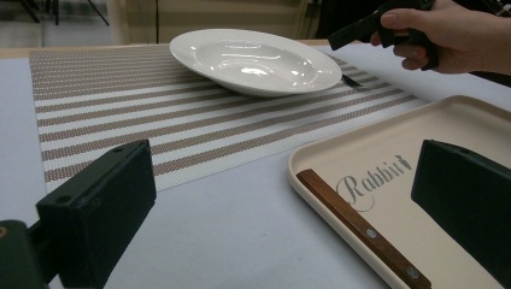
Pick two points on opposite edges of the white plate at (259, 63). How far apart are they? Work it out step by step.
True size: about 19.7 cm
Edge pixels: (171, 51), (339, 75)
Apparent size = sqrt((339 - 171)^2 + (75 - 51)^2) = 170 px
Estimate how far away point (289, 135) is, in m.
0.254
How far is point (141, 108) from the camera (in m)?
0.251
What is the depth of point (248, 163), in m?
0.212
